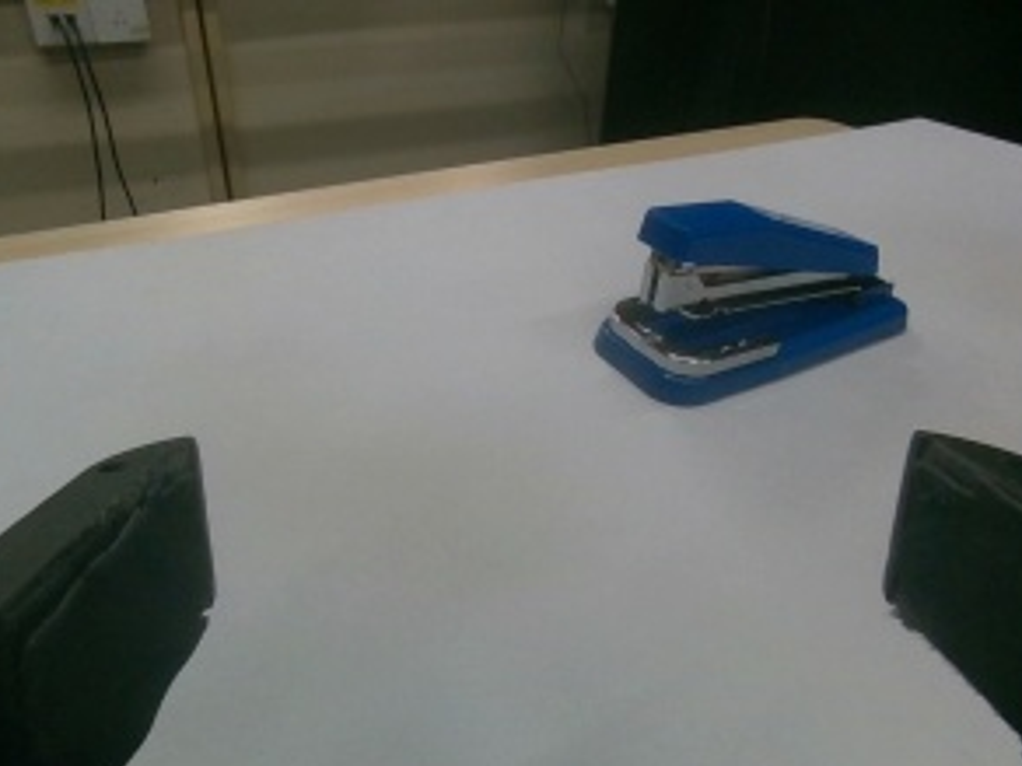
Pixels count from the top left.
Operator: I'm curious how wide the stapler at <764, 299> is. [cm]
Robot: About 6.8 centimetres
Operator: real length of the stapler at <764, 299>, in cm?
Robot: About 11.6 centimetres
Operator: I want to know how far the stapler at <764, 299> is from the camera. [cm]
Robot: About 28.8 centimetres
